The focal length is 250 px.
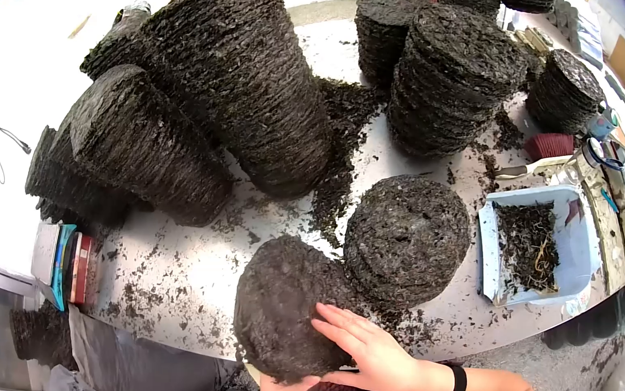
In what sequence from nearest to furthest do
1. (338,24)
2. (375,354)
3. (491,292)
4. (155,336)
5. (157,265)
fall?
(375,354) → (491,292) → (155,336) → (157,265) → (338,24)

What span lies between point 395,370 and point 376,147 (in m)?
0.478

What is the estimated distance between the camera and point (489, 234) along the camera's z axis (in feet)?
1.386

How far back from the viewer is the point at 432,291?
35.5 cm

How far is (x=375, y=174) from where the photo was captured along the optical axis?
0.551 m

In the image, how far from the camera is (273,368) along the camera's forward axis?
231 millimetres

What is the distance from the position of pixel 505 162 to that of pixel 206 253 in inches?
30.44

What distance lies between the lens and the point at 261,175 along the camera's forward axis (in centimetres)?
48.7

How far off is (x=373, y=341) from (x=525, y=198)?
0.459 meters

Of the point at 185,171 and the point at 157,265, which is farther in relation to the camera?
the point at 157,265

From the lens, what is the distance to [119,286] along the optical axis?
0.548 m

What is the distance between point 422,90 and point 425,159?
0.679 feet

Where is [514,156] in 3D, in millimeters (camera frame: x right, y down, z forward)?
(531, -113, 494)

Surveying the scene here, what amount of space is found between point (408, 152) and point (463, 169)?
142 mm

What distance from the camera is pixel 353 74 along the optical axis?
70.2cm

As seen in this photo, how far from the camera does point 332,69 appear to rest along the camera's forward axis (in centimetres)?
72.3

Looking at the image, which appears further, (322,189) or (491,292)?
(322,189)

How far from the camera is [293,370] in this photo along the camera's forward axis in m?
0.238

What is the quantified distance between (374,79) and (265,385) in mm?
722

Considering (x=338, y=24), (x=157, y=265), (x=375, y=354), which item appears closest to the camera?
(x=375, y=354)

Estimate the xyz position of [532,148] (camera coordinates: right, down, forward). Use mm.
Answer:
(591, -139, 467)

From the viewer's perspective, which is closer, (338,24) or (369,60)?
(369,60)

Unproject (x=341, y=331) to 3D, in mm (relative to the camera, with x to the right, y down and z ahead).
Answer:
(36, 162, 266)
